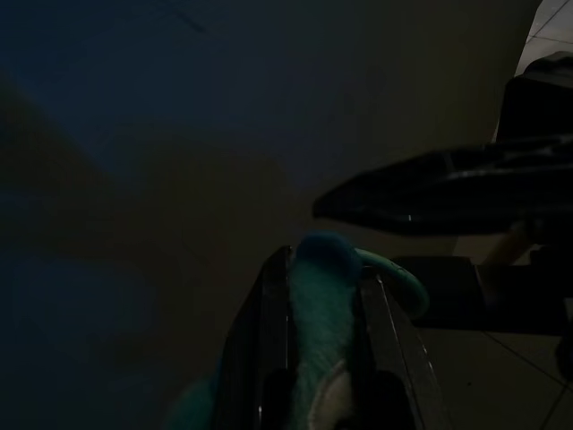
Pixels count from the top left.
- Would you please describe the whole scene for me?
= The photo is very dim, with dark gripper jaws reaching in from the bottom and right around a fuzzy teal item with a thin loop. Behind them is a dark surface with bluish and brownish patches. Pale floor tiles show at the right edge.
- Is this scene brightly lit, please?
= No, it is very dark.
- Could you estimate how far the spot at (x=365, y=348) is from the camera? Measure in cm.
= 7.2
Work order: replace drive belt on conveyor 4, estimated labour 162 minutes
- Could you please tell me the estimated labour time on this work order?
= The estimated labour time is 162 minutes.
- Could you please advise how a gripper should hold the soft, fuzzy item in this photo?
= Gently, with a light squeeze.
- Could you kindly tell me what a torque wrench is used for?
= A torque wrench is used to tighten bolts or nuts to a specific torque.
